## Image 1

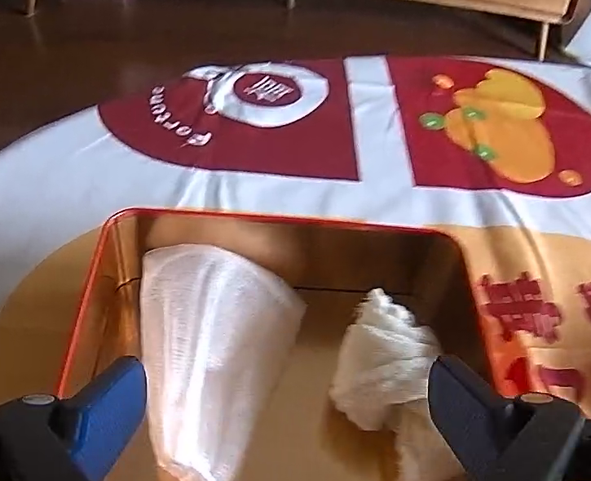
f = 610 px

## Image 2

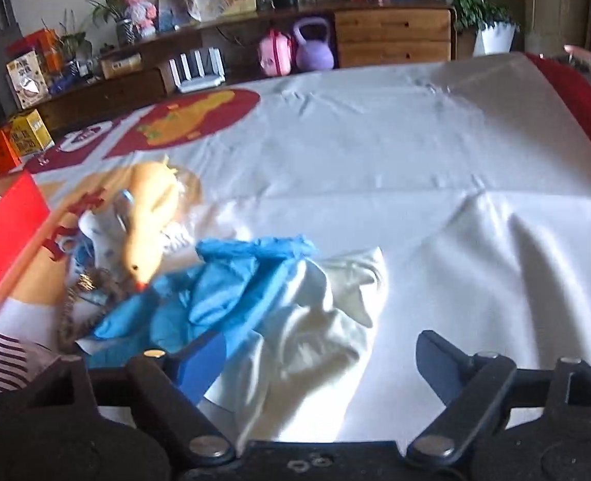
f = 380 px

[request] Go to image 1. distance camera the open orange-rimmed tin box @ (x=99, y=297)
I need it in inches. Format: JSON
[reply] {"answer_in": 11.0}
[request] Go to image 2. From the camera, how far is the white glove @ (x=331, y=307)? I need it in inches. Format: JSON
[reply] {"answer_in": 8.4}
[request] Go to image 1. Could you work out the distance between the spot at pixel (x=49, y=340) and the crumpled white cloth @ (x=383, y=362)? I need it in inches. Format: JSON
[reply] {"answer_in": 7.0}
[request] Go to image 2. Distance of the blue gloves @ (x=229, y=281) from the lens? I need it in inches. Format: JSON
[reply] {"answer_in": 9.1}
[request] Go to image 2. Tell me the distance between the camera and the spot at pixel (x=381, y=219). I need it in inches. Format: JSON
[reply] {"answer_in": 11.3}
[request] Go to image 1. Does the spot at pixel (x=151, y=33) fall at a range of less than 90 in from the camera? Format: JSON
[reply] {"answer": true}
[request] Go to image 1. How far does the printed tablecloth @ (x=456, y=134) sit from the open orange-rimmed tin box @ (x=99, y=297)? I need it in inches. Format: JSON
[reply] {"answer_in": 13.1}
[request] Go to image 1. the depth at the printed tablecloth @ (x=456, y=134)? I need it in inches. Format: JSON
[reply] {"answer_in": 19.4}
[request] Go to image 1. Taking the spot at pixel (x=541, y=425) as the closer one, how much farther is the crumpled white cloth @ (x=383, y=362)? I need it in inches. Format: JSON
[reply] {"answer_in": 6.9}
